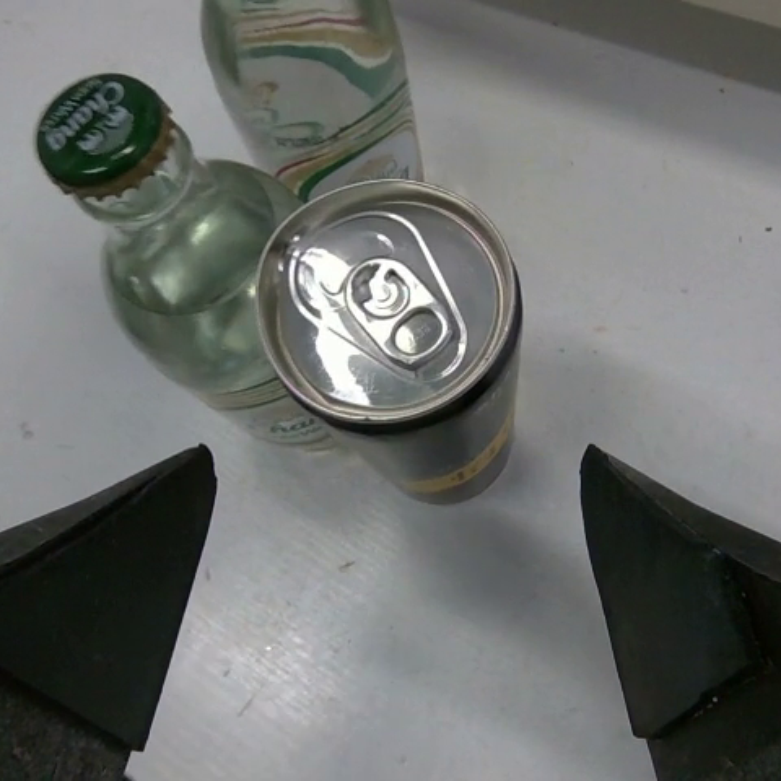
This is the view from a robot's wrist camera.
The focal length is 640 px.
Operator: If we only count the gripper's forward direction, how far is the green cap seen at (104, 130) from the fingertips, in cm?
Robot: Around 3.7 cm
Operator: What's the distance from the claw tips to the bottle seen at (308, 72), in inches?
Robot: Around 4.9 in
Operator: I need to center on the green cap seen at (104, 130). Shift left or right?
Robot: Left
